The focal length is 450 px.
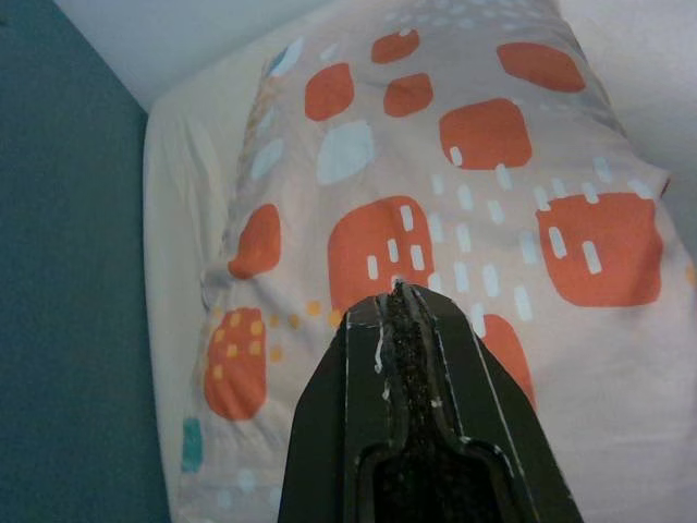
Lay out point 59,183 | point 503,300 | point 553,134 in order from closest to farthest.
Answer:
1. point 503,300
2. point 553,134
3. point 59,183

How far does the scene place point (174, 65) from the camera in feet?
2.874

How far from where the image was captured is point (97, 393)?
40.9cm

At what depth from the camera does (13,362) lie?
34.3cm

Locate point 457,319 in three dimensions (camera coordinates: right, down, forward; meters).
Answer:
(0.019, 0.010, 0.081)

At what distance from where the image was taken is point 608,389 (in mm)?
208

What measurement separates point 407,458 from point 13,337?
40.6 centimetres

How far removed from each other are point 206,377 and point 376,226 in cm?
14.9

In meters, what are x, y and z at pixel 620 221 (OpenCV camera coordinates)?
(0.140, -0.022, 0.232)

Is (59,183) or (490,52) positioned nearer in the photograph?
(490,52)

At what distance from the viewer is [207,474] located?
0.910 feet

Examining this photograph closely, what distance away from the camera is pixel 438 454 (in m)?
0.061

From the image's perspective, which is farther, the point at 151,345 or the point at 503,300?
the point at 151,345

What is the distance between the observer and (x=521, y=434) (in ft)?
0.201

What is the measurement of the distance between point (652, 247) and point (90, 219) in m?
0.563

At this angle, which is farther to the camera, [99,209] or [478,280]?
[99,209]

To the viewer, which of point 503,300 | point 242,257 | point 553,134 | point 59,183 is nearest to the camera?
point 503,300

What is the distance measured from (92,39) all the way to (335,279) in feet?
2.736

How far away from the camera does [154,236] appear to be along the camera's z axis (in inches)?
24.64

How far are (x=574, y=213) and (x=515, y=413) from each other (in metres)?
0.205

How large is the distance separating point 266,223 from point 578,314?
8.00 inches

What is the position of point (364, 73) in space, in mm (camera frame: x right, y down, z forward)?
(9, -155, 361)

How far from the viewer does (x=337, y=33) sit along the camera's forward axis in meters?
0.420
